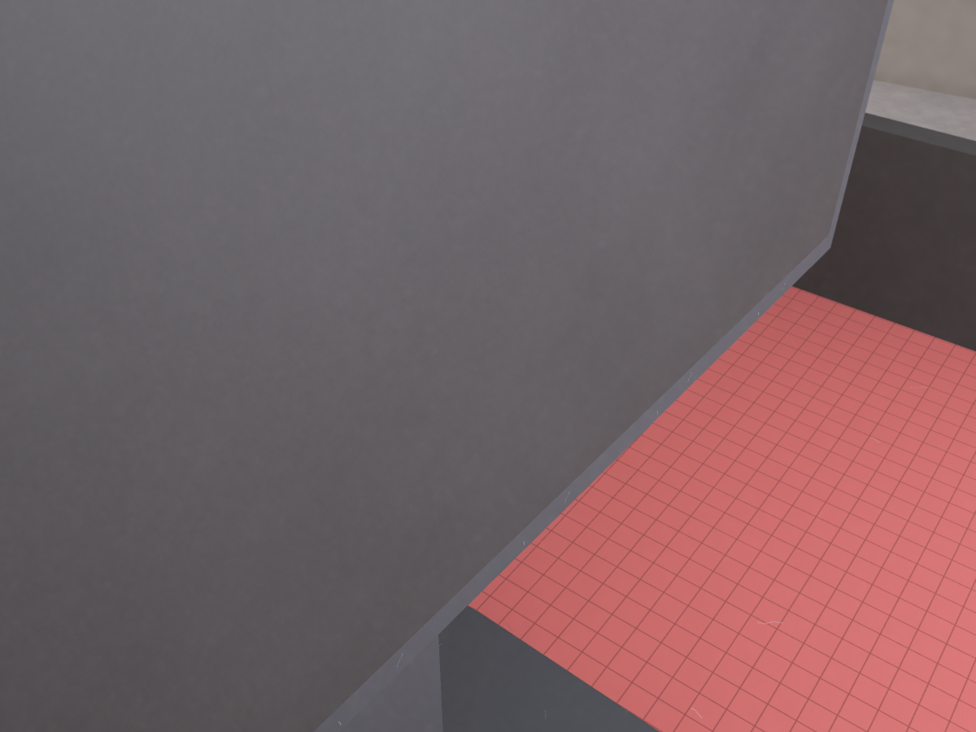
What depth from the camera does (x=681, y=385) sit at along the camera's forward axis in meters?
0.361

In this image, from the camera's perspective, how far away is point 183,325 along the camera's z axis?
15.7cm

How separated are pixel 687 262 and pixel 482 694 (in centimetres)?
20.9

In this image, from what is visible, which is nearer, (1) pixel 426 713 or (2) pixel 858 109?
(1) pixel 426 713

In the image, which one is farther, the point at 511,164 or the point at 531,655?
the point at 531,655

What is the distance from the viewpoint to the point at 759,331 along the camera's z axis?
63.5 cm

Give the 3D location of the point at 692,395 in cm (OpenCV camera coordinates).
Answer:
(12.3, 1.8, 58.4)

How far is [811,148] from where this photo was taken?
369 millimetres

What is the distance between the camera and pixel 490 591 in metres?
0.468

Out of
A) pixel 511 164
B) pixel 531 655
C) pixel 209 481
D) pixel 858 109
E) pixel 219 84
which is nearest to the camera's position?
pixel 219 84

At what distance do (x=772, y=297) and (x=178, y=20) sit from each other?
0.317 meters

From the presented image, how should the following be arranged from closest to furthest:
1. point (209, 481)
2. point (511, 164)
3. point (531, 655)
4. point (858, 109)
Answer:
point (209, 481), point (511, 164), point (858, 109), point (531, 655)

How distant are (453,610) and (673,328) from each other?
0.120m

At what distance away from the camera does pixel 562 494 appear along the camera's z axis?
1.023 feet

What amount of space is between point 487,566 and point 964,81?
3353mm

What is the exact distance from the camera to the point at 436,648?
305mm

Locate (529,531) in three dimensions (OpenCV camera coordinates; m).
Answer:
(0.013, 0.051, 0.302)

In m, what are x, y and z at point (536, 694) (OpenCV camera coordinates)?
(0.021, 0.139, 0.413)

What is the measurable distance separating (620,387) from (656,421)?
0.851 feet

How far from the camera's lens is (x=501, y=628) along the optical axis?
440mm

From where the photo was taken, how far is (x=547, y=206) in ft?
0.764

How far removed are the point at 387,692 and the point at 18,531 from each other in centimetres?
16.6

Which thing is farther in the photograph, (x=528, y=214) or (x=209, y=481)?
(x=528, y=214)
